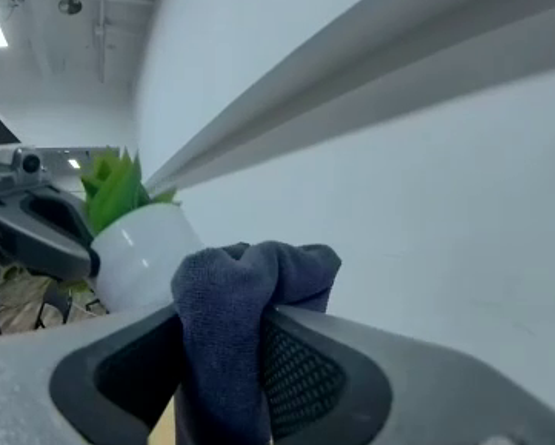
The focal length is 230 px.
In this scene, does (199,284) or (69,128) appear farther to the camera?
(69,128)

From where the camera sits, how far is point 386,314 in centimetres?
53.0

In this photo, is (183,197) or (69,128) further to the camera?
(69,128)

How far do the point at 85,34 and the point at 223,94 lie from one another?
255.9 cm

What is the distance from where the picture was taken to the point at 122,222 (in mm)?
136

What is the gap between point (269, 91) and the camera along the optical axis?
1.862 feet

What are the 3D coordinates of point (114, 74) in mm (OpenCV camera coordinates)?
(-2029, -1884, 2125)

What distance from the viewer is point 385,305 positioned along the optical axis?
531mm

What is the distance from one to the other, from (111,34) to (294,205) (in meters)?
2.580

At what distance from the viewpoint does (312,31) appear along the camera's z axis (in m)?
0.353

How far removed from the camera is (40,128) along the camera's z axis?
176.4 centimetres

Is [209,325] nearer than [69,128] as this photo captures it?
Yes

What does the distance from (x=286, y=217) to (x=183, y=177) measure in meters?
1.022

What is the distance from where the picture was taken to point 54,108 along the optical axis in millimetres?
1837

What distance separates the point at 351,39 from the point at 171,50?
3.665 feet

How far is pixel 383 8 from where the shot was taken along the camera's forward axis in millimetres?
293

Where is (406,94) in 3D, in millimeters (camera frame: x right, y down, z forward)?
(271, -244, 414)

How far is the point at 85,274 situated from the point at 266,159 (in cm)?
71.2

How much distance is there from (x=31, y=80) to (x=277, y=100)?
3496mm

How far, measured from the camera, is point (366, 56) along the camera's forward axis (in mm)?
444

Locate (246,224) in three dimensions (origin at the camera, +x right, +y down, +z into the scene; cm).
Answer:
(-12.2, 0.7, 93.4)

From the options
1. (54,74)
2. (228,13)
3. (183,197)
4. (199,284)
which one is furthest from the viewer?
(54,74)

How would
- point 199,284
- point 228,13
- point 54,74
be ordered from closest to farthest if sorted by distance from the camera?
point 199,284, point 228,13, point 54,74
